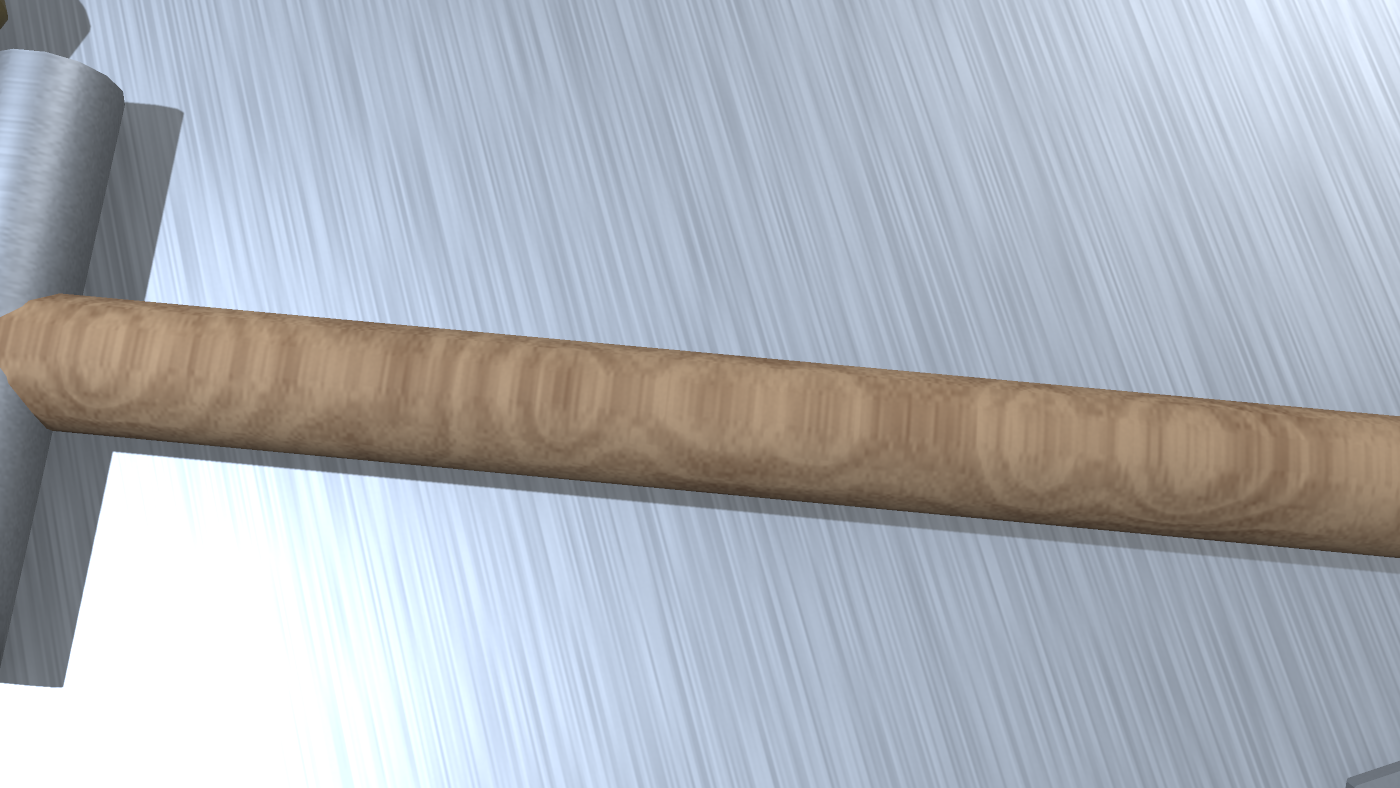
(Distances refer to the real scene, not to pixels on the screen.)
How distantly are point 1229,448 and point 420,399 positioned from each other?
0.14 m

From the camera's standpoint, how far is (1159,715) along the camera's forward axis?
320 mm

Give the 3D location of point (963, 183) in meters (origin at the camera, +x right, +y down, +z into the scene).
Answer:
(0.051, -0.041, 0.353)

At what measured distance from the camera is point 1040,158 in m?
0.35

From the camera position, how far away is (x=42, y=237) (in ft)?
1.07

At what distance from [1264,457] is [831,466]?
0.240 ft

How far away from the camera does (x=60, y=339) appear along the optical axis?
0.32 meters

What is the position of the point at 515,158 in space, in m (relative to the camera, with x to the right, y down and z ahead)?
(-0.036, -0.046, 0.355)

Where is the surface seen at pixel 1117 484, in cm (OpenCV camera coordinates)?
(7.1, 1.5, 30.9)

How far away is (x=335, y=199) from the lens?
13.88 inches

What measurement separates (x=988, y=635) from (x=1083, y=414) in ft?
0.14

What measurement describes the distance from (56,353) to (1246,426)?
0.20 metres

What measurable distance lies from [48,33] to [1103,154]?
21.1cm

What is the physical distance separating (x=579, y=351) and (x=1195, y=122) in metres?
0.13

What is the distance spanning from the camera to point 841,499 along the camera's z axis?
317mm

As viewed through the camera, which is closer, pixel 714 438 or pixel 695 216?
pixel 714 438

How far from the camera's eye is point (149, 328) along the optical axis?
31.8 cm

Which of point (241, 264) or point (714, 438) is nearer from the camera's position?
point (714, 438)

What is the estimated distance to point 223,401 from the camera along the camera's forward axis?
0.32 m

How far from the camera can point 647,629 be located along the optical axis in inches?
12.82

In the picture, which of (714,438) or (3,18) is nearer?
(714,438)
